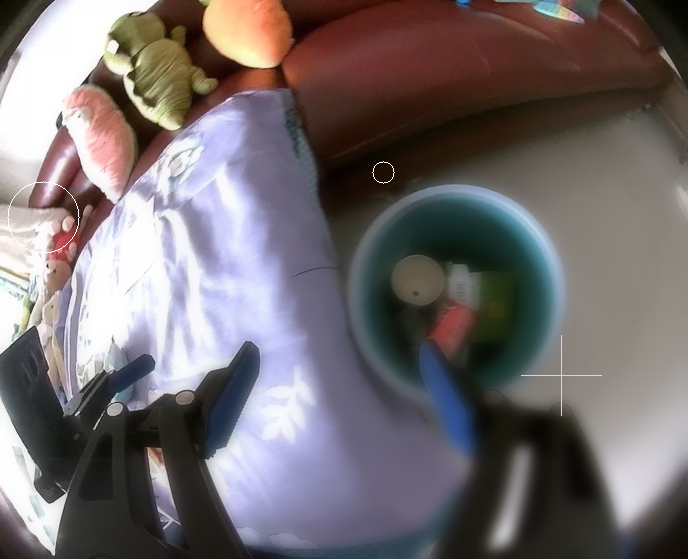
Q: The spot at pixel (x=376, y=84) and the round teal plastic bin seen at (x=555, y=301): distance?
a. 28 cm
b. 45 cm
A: b
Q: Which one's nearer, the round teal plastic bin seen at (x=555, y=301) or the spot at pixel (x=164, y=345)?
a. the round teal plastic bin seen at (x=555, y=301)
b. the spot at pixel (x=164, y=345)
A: a
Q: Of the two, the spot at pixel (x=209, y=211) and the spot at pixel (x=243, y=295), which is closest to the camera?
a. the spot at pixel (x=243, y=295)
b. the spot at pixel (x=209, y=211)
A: a
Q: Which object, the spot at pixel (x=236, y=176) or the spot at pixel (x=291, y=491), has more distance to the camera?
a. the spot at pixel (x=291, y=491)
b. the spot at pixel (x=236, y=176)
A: b
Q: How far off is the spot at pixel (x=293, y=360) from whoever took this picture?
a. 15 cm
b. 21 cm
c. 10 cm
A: b
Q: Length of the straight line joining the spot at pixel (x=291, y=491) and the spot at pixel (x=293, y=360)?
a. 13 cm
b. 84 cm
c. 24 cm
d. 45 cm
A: a
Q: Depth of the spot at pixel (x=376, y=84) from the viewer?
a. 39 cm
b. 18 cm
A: a
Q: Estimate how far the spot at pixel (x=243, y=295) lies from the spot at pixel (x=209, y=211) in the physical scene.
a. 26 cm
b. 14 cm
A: b
